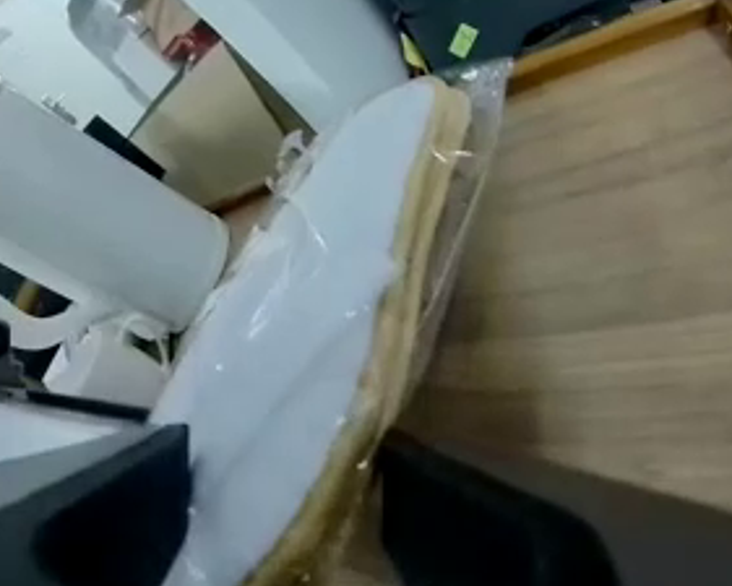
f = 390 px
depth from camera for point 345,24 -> 68.6 centimeters
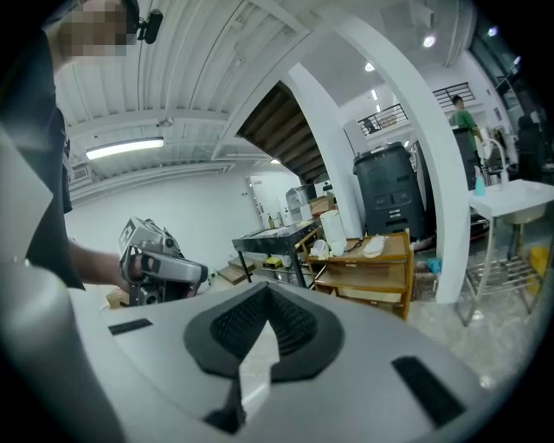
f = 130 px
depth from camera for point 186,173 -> 277.9 centimeters
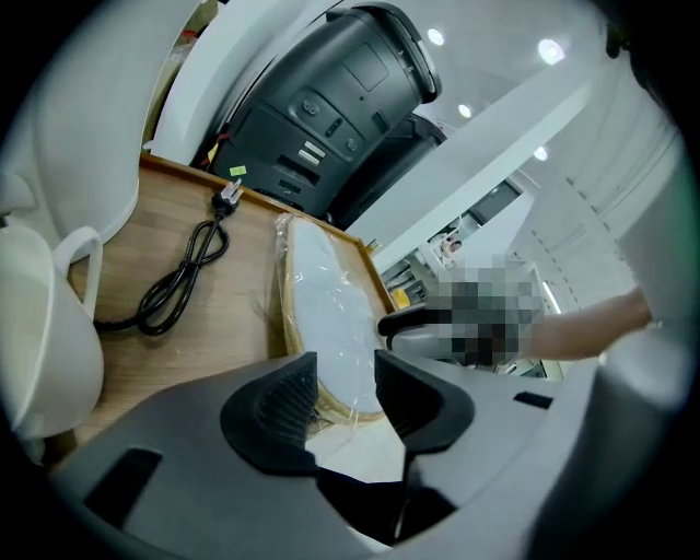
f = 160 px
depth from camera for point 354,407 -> 11.5 centimeters
